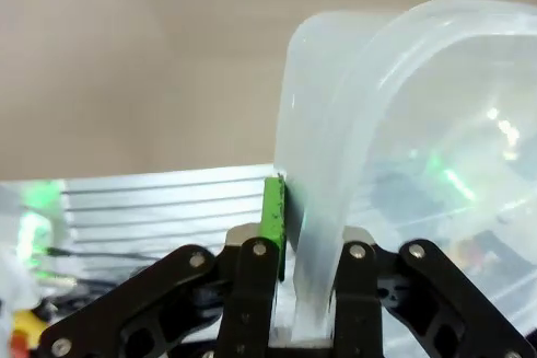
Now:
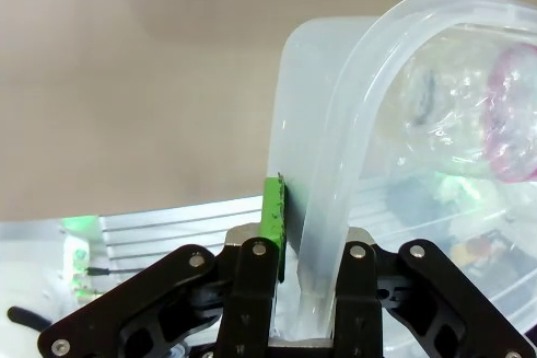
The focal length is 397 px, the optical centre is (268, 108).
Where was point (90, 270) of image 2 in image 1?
[52, 251]
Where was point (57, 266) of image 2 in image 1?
[12, 241]
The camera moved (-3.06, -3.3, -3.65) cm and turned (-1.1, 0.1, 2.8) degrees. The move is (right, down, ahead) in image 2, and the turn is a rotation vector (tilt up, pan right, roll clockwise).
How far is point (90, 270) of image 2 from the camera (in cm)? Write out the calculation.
In image 1: (52, 251)
Lens distortion: too large to triangulate
Depth: about 51.0 cm
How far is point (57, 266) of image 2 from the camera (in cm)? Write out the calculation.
In image 1: (12, 241)
Lens distortion: too large to triangulate
Depth: about 44.5 cm
